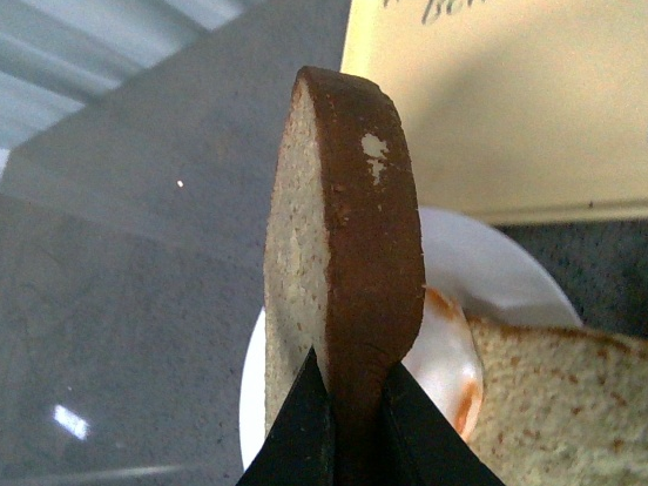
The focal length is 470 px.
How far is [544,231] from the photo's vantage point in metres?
0.226

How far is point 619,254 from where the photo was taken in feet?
0.665

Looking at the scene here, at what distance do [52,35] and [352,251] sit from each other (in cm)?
66.8

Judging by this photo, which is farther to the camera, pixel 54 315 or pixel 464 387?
pixel 54 315

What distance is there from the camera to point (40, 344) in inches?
23.82

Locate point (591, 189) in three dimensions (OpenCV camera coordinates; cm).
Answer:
(12.2, -2.5, 21.6)

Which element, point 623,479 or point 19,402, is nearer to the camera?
point 623,479

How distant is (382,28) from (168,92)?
0.321m

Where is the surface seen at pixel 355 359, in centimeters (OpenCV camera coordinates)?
(0.5, 2.0, 7.9)

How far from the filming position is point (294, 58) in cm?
41.3

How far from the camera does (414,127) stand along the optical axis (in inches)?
11.74

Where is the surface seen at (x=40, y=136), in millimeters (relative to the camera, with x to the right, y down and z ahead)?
(-551, -207, 889)

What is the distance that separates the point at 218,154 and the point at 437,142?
24.1 cm

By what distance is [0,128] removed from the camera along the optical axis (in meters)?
0.901

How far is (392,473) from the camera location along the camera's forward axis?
7.4 centimetres

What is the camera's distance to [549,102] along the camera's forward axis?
0.794 ft

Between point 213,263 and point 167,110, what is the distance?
0.801ft

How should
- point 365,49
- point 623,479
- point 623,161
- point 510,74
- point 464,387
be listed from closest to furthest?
point 623,479, point 464,387, point 623,161, point 510,74, point 365,49

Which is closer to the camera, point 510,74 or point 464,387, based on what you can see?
point 464,387

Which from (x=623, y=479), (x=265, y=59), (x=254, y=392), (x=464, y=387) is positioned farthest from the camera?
(x=265, y=59)

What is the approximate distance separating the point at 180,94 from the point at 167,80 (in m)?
0.051

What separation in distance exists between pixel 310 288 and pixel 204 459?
31.1cm

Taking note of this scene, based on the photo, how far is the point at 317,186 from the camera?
0.285ft
